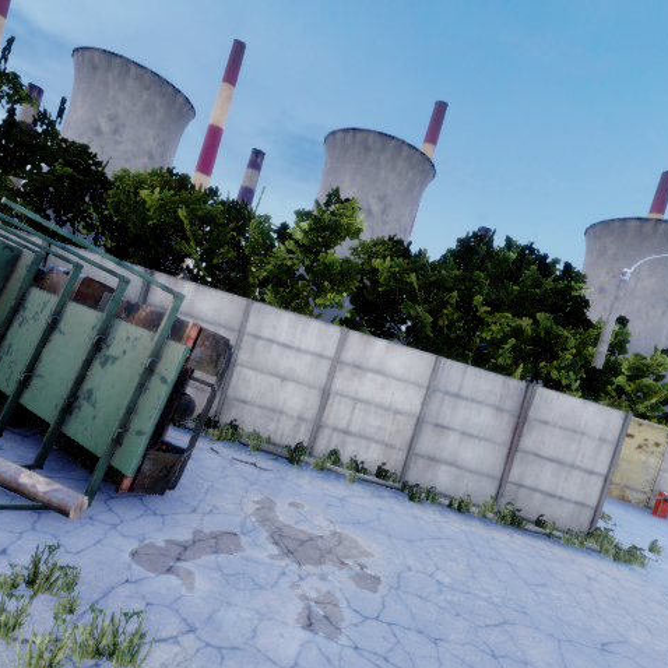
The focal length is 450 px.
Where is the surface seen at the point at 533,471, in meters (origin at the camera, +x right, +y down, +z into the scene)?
(5.61, 3.90, 12.31)

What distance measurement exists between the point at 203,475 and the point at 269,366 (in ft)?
14.0

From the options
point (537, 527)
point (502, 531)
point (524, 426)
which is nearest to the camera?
point (502, 531)

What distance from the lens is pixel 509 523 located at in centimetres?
1135

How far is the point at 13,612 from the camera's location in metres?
3.81

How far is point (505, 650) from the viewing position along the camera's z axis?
5715 mm

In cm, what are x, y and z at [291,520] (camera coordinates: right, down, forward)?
(-76, 336, 786)

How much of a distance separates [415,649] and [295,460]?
6.32 m

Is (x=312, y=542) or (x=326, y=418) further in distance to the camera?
(x=326, y=418)

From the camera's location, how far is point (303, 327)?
12.5 m

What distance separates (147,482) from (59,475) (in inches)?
55.8

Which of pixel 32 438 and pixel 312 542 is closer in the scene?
pixel 312 542

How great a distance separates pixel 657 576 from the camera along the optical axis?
10.7 m

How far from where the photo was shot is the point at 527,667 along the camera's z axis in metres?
5.49

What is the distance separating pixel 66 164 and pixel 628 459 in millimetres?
27916

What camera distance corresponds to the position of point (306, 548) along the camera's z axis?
698cm

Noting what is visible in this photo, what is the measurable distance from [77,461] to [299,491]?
14.1ft

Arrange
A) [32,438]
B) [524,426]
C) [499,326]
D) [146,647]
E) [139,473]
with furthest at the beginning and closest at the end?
[499,326]
[524,426]
[32,438]
[139,473]
[146,647]

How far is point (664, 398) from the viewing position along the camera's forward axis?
28.3 meters

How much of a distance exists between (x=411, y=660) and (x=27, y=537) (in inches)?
188

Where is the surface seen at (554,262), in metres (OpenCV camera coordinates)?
(8.99, -2.88, 18.31)

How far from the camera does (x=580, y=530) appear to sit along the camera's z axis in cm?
1223
